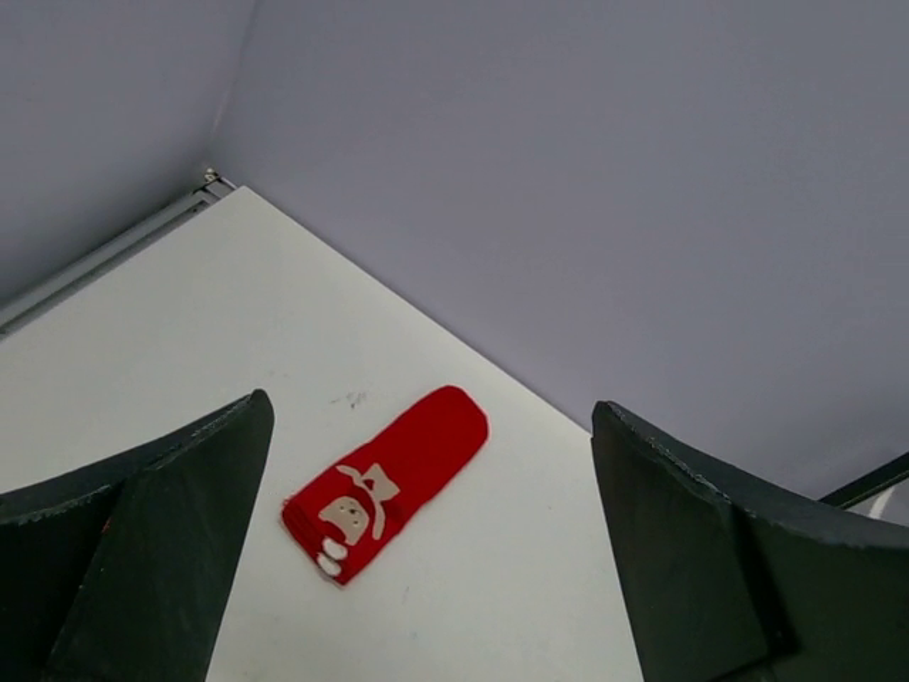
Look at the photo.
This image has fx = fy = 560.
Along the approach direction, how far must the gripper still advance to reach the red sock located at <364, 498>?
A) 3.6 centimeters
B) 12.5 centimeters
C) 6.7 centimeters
B) 12.5 centimeters
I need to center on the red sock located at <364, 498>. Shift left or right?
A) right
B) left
B) left
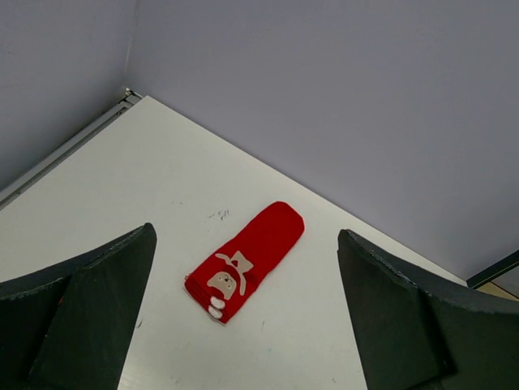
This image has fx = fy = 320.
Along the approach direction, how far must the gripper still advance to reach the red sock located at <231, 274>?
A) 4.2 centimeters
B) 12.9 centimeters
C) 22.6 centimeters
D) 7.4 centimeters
B) 12.9 centimeters
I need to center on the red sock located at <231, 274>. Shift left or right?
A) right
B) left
B) left
